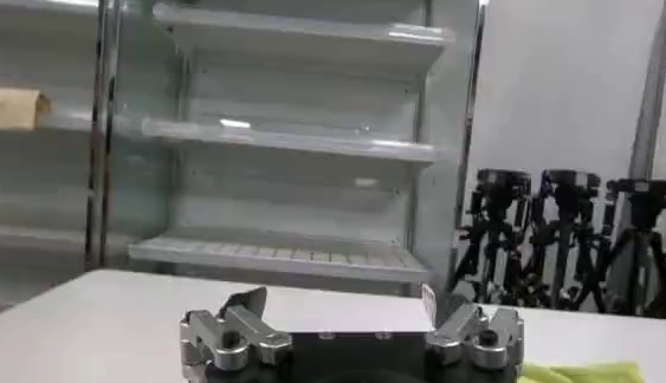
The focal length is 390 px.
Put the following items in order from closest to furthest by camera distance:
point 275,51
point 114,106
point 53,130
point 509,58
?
1. point 114,106
2. point 53,130
3. point 275,51
4. point 509,58

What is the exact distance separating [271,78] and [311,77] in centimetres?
15.5

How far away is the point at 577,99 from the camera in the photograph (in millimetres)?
1780

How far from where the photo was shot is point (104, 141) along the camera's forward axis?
100.2 cm

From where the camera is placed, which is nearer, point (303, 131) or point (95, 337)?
point (95, 337)

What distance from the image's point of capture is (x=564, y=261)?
1331 mm

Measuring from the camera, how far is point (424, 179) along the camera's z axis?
1.39 metres

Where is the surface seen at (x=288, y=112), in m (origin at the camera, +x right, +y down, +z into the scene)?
(-0.176, -0.305, 1.522)

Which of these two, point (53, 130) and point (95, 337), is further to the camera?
point (53, 130)

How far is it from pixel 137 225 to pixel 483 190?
115.1 centimetres

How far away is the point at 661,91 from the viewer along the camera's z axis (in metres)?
1.78

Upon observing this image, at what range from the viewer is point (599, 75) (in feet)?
5.84

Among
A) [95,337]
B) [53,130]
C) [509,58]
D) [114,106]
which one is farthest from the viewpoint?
[509,58]

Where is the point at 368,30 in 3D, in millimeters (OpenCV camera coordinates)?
(105, -481, 1177)

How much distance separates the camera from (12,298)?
4.704ft

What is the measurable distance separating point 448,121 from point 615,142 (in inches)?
44.16

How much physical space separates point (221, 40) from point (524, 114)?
1.32 meters

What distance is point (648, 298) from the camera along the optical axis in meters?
1.33

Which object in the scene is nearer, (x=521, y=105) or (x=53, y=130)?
(x=53, y=130)

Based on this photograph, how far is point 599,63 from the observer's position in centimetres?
178.0

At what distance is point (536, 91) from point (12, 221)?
2083 millimetres

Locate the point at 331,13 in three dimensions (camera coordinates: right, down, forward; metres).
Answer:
(-0.006, -0.691, 1.530)

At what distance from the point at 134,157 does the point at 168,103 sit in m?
0.31
